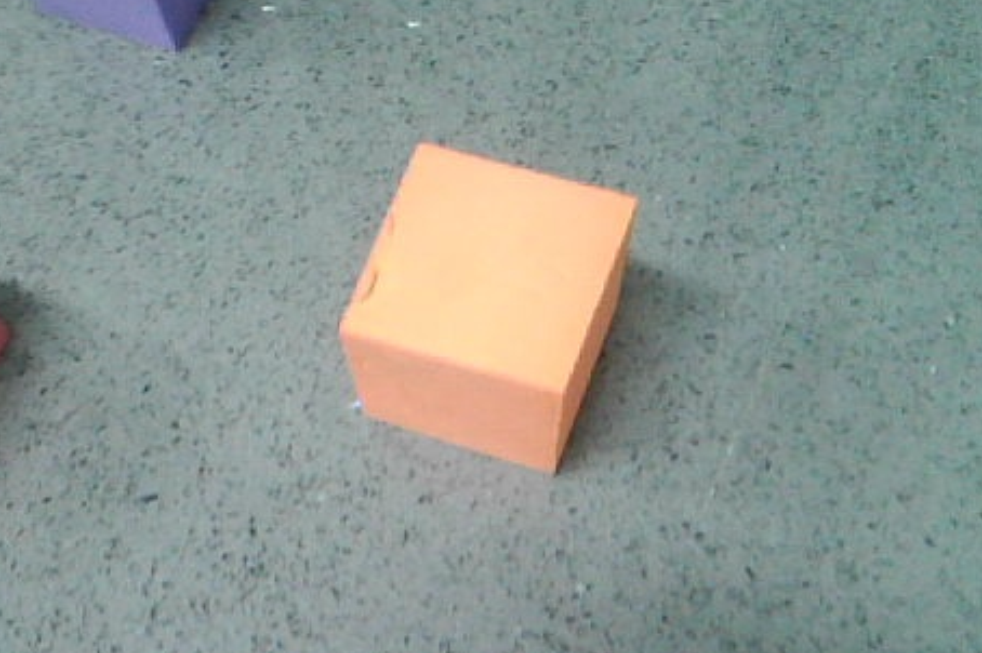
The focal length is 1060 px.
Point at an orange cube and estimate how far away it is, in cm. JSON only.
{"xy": [487, 290], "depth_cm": 27.3}
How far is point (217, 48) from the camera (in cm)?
38.2
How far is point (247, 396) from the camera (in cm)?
33.6
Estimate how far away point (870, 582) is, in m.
0.30
